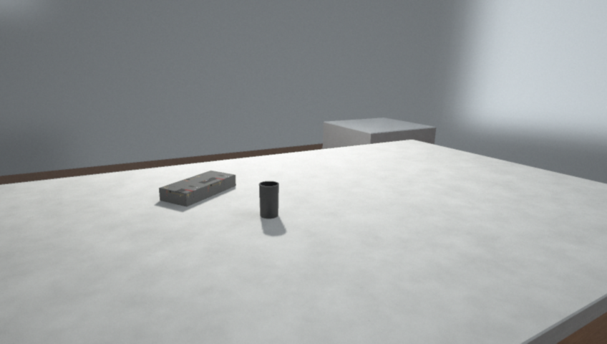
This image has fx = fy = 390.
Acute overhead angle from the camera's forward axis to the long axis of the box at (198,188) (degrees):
27 deg
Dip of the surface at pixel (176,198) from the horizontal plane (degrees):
90 deg
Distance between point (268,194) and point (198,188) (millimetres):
172 mm
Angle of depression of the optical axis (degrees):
15 deg
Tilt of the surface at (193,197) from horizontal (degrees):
90 deg
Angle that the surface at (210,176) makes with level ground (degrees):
0 deg
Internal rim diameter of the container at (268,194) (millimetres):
32 mm
